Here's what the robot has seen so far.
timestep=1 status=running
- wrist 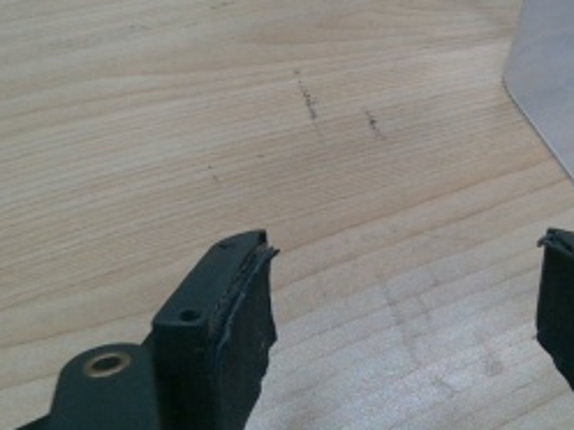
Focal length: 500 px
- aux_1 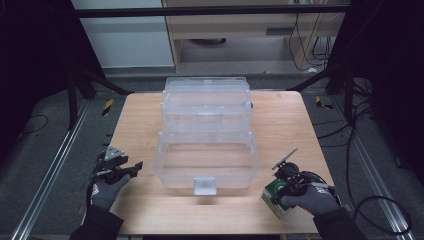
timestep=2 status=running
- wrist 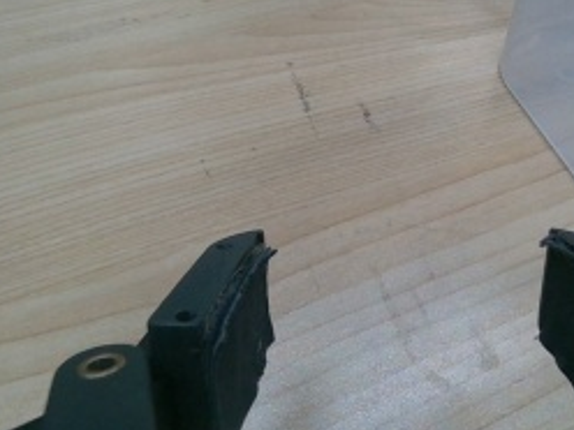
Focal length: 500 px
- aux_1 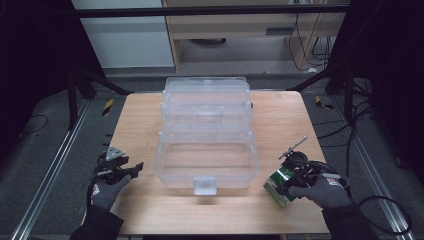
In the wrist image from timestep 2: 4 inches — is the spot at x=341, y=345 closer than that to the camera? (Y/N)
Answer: N
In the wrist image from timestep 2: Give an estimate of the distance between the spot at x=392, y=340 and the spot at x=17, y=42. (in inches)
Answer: 8.1
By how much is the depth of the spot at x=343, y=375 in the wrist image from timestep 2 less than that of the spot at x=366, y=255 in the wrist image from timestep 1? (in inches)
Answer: 0.9
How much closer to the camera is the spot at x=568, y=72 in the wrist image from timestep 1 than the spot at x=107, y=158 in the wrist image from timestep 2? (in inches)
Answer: 1.4
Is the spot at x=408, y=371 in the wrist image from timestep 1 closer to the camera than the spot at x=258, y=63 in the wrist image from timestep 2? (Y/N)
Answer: Y
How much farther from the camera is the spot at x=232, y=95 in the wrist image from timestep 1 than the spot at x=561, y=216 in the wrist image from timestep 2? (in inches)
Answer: 2.0
